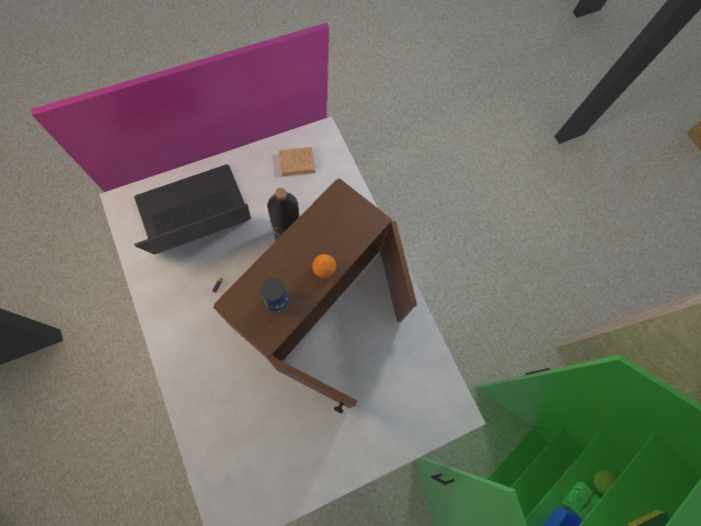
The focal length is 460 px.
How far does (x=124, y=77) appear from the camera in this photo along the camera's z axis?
245.0 cm

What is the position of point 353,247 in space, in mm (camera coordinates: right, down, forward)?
(8, -44, 1272)

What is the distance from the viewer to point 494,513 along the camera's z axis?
1.09 metres

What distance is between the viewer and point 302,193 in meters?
1.59

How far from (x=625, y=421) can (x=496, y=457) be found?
734 mm

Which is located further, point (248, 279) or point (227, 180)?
point (227, 180)

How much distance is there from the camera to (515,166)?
2433 millimetres

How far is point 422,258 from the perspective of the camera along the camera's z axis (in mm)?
2233

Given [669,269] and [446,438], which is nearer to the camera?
[446,438]

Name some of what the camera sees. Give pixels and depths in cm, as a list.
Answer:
- laptop (188, 208): 153.1 cm
- box (297, 161): 159.6 cm
- bottle (282, 210): 128.2 cm
- jar (274, 295): 109.2 cm

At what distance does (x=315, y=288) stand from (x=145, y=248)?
1.743 feet

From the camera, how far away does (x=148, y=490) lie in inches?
72.47

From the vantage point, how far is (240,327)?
1182 millimetres

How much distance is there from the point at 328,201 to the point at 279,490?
0.82 meters

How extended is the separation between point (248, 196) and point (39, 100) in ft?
5.24

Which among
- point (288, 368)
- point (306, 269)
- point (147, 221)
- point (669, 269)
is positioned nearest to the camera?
point (288, 368)

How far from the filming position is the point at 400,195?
233.3 cm

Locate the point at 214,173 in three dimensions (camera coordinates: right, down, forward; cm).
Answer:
(-46.4, -30.4, 157.9)
